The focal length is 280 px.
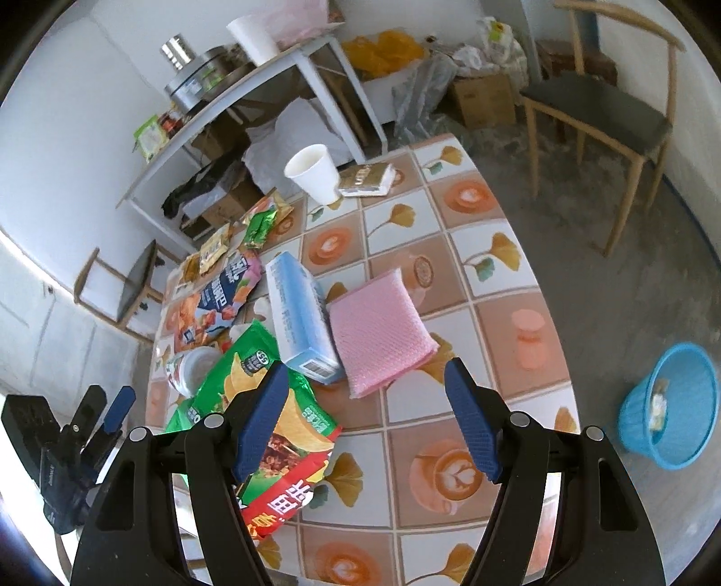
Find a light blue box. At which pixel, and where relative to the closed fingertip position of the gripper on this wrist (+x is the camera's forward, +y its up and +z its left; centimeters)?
(298, 320), offset (10.8, 1.5, 6.2)

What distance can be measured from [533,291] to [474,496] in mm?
196

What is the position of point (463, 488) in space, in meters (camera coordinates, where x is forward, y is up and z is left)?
(0.174, -0.155, -0.077)

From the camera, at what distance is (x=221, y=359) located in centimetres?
23.9

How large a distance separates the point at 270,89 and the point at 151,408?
193.1 cm

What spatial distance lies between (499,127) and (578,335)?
3.566 feet

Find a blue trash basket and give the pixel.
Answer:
[672, 410]

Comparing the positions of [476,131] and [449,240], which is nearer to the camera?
[449,240]

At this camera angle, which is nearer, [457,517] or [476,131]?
[457,517]

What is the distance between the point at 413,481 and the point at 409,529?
1.88 inches

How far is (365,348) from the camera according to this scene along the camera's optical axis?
24.7 centimetres

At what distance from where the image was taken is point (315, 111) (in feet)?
3.84

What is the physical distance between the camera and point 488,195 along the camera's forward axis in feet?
1.04

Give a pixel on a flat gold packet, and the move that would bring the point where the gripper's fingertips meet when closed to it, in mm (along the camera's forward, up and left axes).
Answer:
(365, 178), offset (254, 210, 4)

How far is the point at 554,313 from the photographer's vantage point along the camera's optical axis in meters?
0.63

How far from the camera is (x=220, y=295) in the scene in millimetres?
395

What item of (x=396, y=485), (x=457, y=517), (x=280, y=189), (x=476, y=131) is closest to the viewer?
(x=457, y=517)

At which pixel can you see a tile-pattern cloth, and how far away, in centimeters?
(473,289), 26.2 centimeters

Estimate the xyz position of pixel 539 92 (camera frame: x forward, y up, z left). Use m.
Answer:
(0.498, 0.568, -0.478)

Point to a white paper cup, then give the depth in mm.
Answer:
[316, 174], 371 mm

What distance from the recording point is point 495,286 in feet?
0.83

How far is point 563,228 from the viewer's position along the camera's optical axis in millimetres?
725
